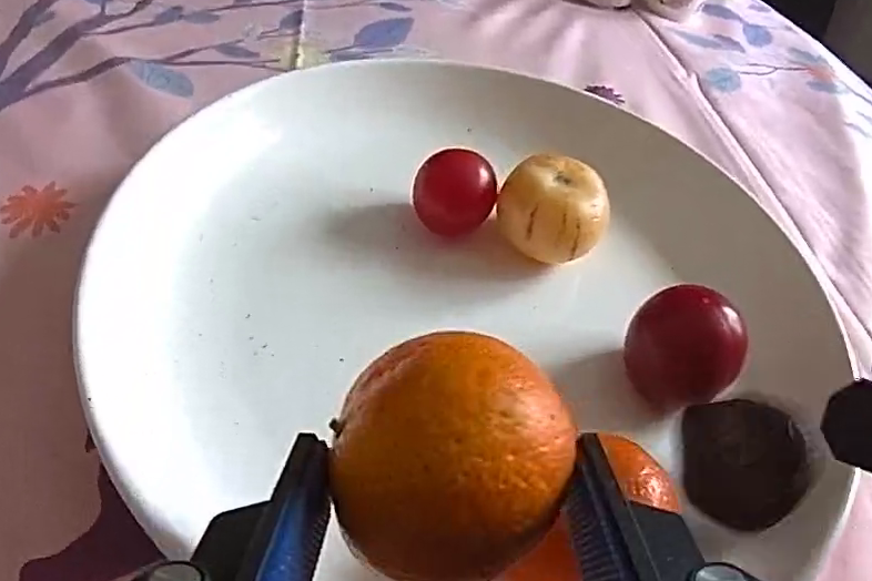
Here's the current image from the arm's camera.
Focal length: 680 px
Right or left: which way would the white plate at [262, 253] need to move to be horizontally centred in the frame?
right

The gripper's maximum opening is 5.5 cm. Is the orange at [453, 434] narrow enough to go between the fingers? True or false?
true

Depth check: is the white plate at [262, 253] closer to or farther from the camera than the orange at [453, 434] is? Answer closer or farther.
farther

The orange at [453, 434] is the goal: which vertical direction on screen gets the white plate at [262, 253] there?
down

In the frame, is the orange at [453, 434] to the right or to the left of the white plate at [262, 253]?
right

